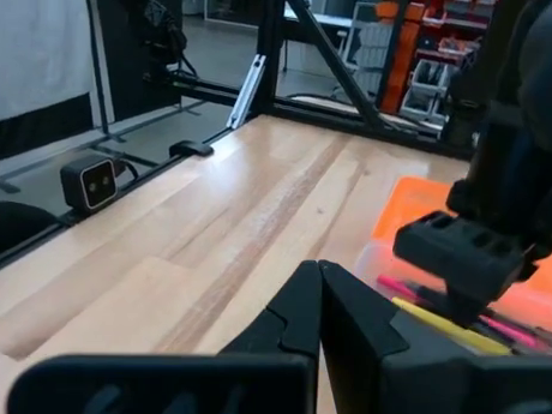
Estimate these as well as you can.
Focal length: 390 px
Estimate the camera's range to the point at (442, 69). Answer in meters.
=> Roughly 2.3 m from the viewpoint.
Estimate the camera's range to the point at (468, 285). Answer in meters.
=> Roughly 0.2 m from the viewpoint.
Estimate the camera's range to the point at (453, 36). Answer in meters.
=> Roughly 2.3 m from the viewpoint.
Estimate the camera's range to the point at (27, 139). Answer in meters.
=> Roughly 2.2 m from the viewpoint.
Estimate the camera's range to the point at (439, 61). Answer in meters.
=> Roughly 2.3 m from the viewpoint.
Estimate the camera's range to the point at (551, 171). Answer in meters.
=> Roughly 0.2 m from the viewpoint.
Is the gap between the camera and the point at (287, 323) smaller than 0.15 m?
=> yes
